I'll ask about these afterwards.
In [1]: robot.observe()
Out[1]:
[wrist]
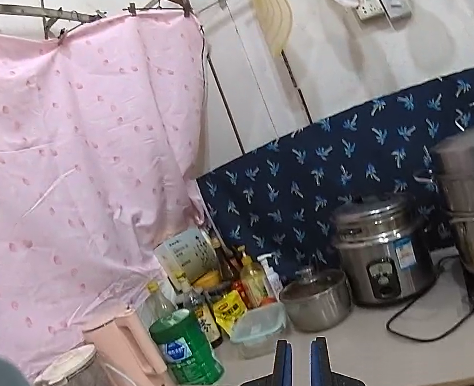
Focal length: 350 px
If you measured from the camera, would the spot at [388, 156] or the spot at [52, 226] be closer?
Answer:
the spot at [52, 226]
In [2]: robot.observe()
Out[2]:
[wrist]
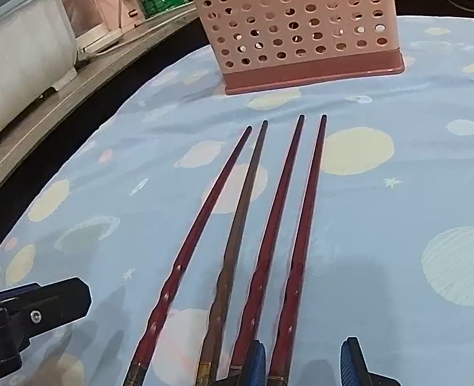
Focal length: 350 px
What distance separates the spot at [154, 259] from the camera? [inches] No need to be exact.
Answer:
roughly 8 in
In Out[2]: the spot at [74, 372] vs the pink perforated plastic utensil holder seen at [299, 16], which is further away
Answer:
the pink perforated plastic utensil holder seen at [299, 16]
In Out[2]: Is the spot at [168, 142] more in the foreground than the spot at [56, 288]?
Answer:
no
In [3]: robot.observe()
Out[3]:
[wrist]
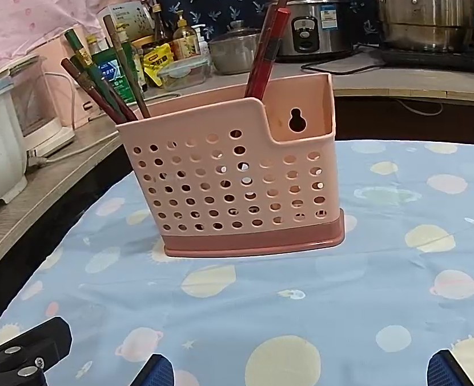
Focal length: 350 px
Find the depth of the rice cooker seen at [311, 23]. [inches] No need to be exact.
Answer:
roughly 35 in
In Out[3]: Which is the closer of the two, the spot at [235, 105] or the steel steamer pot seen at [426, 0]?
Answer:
the spot at [235, 105]
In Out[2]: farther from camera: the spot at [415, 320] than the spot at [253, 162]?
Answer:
no
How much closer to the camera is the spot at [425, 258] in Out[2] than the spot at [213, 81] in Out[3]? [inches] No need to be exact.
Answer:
33 in
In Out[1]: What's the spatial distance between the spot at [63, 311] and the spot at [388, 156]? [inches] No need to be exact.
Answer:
roughly 39 in
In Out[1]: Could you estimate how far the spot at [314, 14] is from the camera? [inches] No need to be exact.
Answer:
roughly 45 in
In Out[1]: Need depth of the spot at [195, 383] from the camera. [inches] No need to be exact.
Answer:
roughly 30 in
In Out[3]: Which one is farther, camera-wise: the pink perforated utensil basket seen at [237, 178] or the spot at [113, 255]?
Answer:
the spot at [113, 255]
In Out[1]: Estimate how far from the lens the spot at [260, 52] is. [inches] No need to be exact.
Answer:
roughly 49 in
